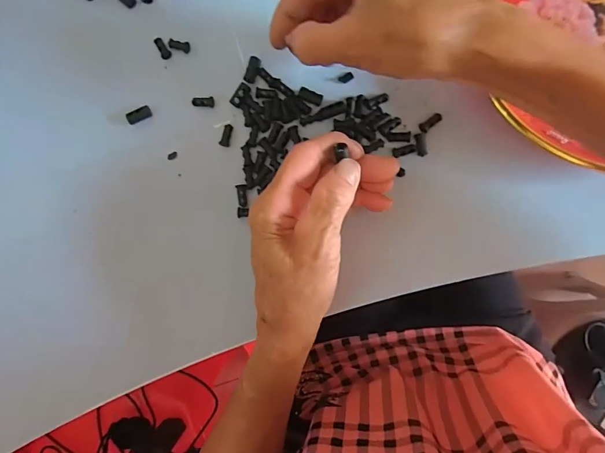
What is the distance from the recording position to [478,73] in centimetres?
18.3

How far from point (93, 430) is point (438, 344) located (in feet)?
1.58

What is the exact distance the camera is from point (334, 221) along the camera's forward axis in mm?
209

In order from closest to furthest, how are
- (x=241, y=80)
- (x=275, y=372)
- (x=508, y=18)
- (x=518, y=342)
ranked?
(x=508, y=18), (x=275, y=372), (x=241, y=80), (x=518, y=342)

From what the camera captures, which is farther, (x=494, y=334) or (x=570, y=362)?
(x=570, y=362)

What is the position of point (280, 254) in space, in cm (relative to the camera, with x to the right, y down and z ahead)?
(-1.2, 1.6, 21.1)

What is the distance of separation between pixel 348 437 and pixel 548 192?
0.24m

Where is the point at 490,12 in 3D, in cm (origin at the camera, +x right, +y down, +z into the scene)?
(8.5, -9.7, 17.1)

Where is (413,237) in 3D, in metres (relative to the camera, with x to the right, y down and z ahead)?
(0.098, 0.010, 0.333)

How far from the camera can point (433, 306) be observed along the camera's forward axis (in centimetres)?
40.8

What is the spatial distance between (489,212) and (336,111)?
0.15m

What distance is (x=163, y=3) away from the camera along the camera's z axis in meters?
0.29

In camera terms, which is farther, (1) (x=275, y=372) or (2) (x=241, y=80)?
(2) (x=241, y=80)

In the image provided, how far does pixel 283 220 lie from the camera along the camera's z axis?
217 mm

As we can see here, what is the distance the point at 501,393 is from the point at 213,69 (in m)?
0.35

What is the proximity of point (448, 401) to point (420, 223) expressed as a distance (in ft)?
0.51

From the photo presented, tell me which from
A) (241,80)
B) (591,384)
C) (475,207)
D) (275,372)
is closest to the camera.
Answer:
(275,372)

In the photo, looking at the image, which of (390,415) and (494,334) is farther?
(494,334)

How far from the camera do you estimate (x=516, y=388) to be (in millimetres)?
311

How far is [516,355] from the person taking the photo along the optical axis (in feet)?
1.11

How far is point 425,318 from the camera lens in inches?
16.10

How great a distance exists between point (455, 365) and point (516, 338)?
0.227ft

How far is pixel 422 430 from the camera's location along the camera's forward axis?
26.4cm
